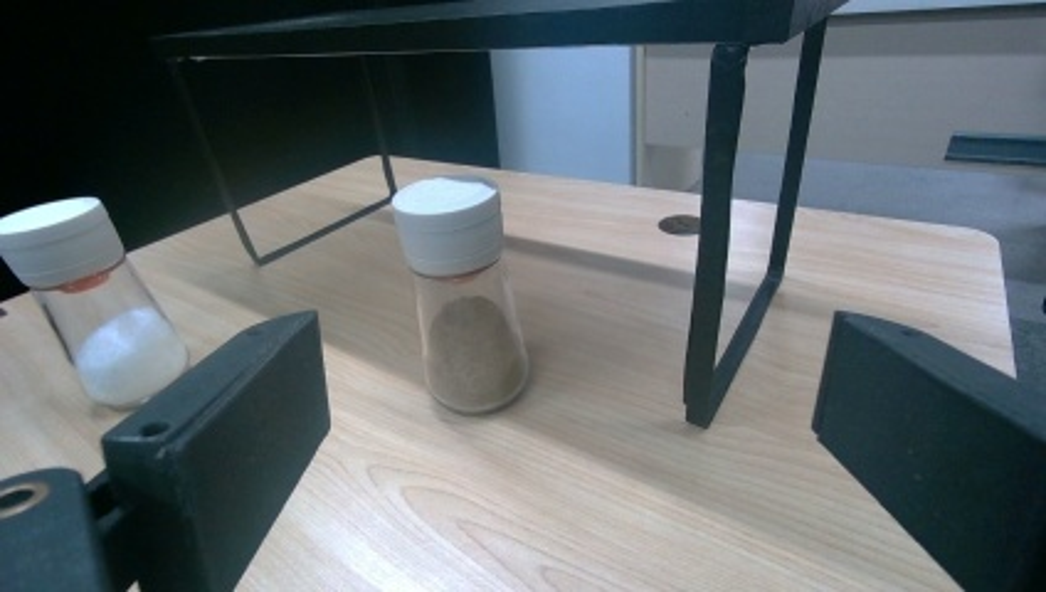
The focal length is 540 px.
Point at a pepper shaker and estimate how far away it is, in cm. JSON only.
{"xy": [465, 297], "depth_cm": 34.2}
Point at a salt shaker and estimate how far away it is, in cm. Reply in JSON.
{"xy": [94, 302], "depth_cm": 39.4}
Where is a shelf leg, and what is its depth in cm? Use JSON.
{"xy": [719, 233], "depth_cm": 27.1}
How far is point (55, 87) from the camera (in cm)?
91.5
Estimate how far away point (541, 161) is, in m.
2.006
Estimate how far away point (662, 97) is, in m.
1.782
